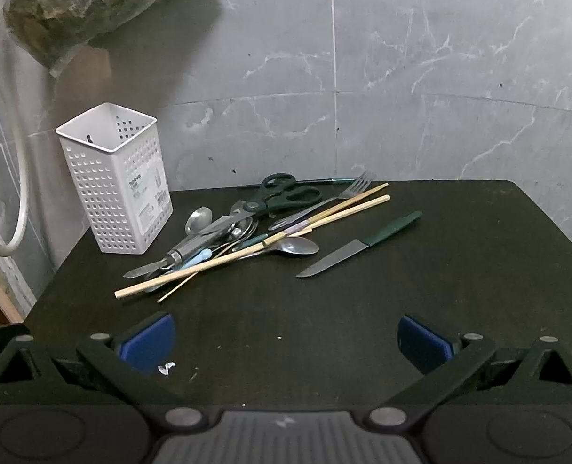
If you measured straight from pixel <519, 333> to pixel <468, 30> with a ruler, what would you get, in centimetres? Reply in plain English.
Pixel <519, 333> and pixel <468, 30> sit about 39.5cm from each other.
Depth estimate for pixel <314, 60>, please. Answer in centimetres. Reply in plain English.
The camera's distance to pixel <314, 60> comes out to 42.3cm.
Not the pixel distance, the real one: how far is pixel <464, 243> from pixel <164, 103>, in centimetres? Reply in plain English.
Straight-line distance, pixel <464, 243> to pixel <164, 103>: 44.1cm.
How distant is pixel <314, 60> from pixel <504, 304>, in centimetres? Reply in plain English.
Going straight from pixel <504, 304> to pixel <314, 60> covers 37.1cm.
What's the depth of pixel <519, 333> in this frame, in centimetres? Reply in plain English.
From where the picture was taken, pixel <519, 333> is about 26.2cm away.
What's farther from the viewpoint: pixel <164, 103> or pixel <464, 243>? Reply in plain English.
Between pixel <164, 103> and pixel <464, 243>, the object deeper in the scene is pixel <164, 103>.
Which of these two is further from the camera: pixel <45, 262>, pixel <504, 304>? Reply in plain English.
Between pixel <45, 262> and pixel <504, 304>, the object deeper in the scene is pixel <45, 262>.
What's the depth to pixel <468, 30>, in centimetres? Reply in plain English.
Seen from the camera, pixel <468, 30> lies at a depth of 38.0cm.
